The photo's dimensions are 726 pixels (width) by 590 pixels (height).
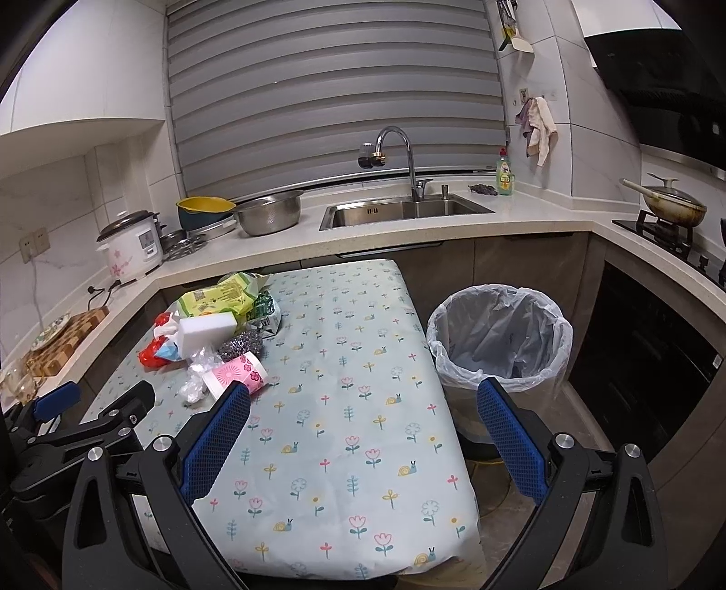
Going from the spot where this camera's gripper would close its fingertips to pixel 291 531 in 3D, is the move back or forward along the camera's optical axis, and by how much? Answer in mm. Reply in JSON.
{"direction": "forward", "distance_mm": 66}

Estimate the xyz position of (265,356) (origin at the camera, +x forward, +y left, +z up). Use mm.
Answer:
(443, 165, -84)

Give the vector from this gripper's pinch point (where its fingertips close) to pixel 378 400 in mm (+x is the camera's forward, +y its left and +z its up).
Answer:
(206, -15, -81)

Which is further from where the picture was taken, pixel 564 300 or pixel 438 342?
pixel 564 300

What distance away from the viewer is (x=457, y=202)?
1071mm

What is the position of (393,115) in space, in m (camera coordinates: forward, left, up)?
(1.072, -0.127, 0.866)

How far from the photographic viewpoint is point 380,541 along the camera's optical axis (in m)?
0.183

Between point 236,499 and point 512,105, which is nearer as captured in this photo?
point 236,499

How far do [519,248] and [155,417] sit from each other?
1.007 metres

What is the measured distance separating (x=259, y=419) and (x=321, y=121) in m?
1.224

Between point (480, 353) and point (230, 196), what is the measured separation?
4.190 feet

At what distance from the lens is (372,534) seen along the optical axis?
0.190 m

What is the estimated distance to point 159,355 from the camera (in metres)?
0.412

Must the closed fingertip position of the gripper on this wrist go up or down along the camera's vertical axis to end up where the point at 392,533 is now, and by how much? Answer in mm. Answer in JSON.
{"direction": "down", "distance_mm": 166}

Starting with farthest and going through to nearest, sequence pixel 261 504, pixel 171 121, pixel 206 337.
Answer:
1. pixel 171 121
2. pixel 206 337
3. pixel 261 504

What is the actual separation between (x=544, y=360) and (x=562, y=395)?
87.7 cm

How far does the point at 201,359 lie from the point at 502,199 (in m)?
1.162

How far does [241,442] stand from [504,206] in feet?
3.433

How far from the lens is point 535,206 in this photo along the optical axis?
35.00 inches

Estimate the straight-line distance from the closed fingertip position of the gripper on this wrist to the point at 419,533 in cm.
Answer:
18.1

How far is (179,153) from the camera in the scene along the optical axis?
1.041m

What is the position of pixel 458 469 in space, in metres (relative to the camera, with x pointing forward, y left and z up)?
(0.237, -0.093, -0.165)

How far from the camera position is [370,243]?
740mm

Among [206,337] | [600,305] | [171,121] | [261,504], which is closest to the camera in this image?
[261,504]

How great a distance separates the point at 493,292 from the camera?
1.684ft

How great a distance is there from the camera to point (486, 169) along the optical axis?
1.224 meters

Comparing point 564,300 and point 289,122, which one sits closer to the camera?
point 564,300
